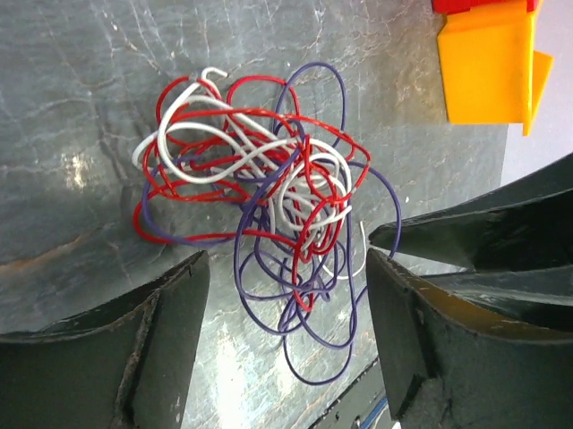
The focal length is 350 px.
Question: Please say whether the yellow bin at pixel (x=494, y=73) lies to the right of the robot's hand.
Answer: yes

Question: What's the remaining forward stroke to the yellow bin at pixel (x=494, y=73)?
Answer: roughly 22.3 centimetres

